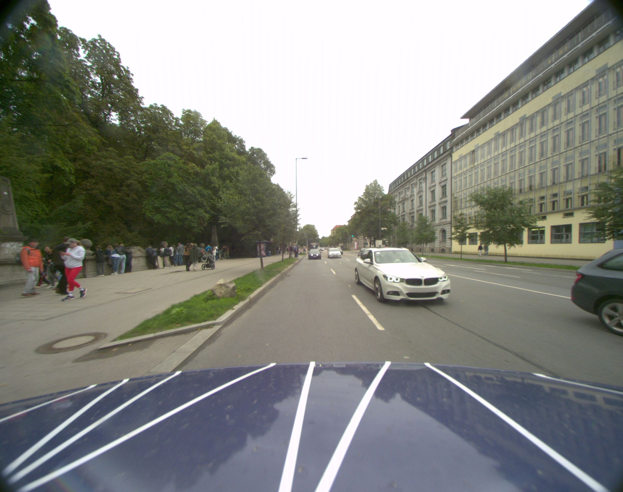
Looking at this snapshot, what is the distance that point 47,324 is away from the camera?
4765mm

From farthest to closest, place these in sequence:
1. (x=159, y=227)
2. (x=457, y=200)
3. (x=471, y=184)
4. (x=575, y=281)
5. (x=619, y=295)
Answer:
(x=457, y=200) > (x=471, y=184) > (x=159, y=227) > (x=575, y=281) > (x=619, y=295)

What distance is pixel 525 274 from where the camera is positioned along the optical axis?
5064 mm

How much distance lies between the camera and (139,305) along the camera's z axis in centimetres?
631

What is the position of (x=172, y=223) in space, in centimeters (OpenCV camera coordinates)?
(-1325, -211, 2139)

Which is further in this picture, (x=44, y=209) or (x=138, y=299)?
(x=44, y=209)

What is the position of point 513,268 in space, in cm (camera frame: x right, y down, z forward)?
(1458, 160, 1595)

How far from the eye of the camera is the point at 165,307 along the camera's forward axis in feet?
20.2

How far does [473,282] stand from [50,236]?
18.7 metres

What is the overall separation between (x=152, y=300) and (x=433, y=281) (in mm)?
10691

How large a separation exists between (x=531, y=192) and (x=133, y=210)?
1723 inches

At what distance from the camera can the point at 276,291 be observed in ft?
28.8

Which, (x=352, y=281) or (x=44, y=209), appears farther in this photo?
(x=44, y=209)

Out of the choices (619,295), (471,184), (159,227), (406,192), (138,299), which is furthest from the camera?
(406,192)

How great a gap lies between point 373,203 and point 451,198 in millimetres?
19475

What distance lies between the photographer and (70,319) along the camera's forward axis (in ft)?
16.7

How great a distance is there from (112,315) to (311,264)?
670 inches

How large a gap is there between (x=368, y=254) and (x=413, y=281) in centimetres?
219

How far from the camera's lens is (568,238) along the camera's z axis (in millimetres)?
22218

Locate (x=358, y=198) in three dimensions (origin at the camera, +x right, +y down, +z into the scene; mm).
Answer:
(12740, -12747, 60493)

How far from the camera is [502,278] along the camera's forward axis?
34.1ft

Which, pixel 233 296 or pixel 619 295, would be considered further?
pixel 233 296

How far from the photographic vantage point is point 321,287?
9359mm
